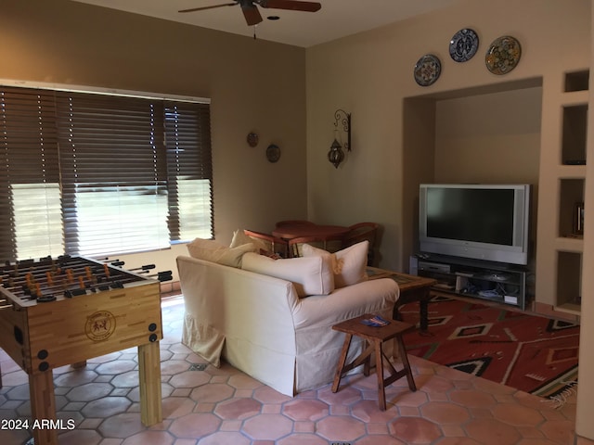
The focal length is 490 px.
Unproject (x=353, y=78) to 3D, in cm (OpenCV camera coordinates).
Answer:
(71, -181, 612)

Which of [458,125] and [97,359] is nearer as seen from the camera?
[97,359]

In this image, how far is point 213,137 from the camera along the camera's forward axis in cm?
585

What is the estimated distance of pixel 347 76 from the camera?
619 cm

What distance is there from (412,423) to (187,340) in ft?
6.40

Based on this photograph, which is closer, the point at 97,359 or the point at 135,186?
the point at 97,359

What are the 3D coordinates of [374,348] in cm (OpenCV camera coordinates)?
(46, 75, 291)

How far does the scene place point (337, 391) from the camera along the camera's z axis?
310 cm

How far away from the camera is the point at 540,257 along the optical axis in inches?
178

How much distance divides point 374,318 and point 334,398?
55cm

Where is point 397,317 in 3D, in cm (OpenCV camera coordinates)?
(85, 80, 411)

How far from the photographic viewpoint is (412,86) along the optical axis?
17.9 ft

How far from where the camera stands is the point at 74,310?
240cm

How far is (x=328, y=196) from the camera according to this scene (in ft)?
21.8

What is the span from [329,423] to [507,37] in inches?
152

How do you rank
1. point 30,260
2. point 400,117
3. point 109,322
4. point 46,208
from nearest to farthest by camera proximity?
point 109,322 → point 30,260 → point 46,208 → point 400,117

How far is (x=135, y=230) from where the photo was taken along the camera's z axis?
532 cm

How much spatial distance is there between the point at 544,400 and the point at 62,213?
441 centimetres

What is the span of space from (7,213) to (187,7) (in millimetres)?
2675

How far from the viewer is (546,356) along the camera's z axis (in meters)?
3.63

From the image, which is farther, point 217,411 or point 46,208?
point 46,208

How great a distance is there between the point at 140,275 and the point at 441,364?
2184 mm

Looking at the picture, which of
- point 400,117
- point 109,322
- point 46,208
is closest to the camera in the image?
point 109,322
